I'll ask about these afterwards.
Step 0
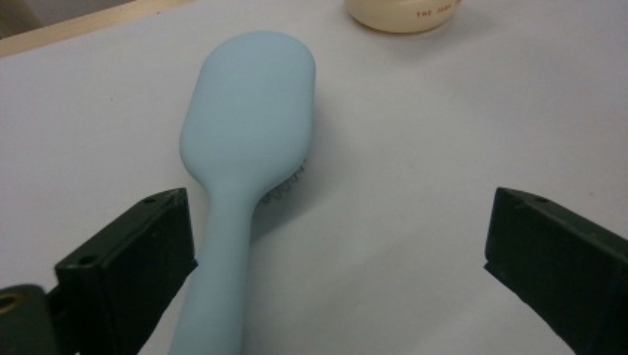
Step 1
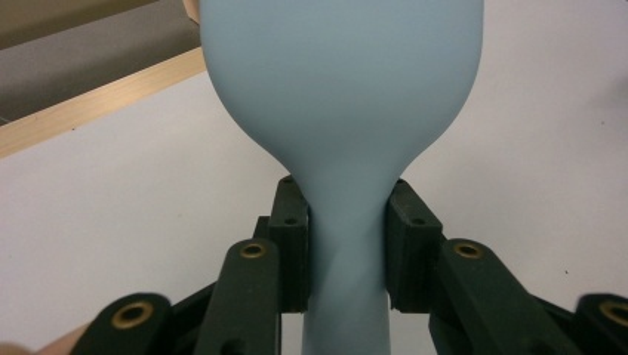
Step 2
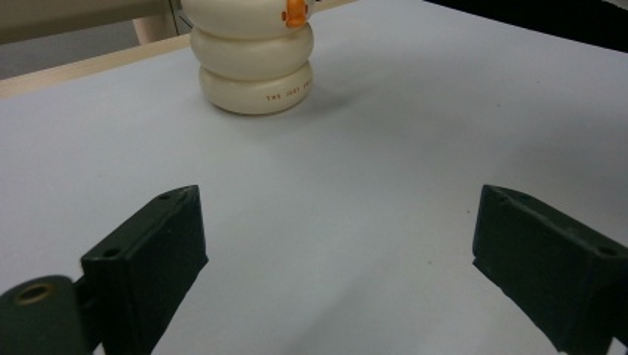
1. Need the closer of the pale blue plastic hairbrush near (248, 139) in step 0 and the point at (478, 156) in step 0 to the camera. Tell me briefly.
The pale blue plastic hairbrush near (248, 139) in step 0 is closer.
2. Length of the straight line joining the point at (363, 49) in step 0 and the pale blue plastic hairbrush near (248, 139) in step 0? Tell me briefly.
15.7 centimetres or so.
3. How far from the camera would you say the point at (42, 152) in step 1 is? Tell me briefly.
Around 28.8 centimetres.
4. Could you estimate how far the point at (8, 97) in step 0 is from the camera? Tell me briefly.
Roughly 25.9 centimetres from the viewpoint.
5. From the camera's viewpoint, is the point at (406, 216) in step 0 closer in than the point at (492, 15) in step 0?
Yes
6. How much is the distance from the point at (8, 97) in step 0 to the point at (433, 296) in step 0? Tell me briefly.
Estimated: 34.5 centimetres.
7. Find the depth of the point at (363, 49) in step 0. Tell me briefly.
Depth: 27.0 centimetres.
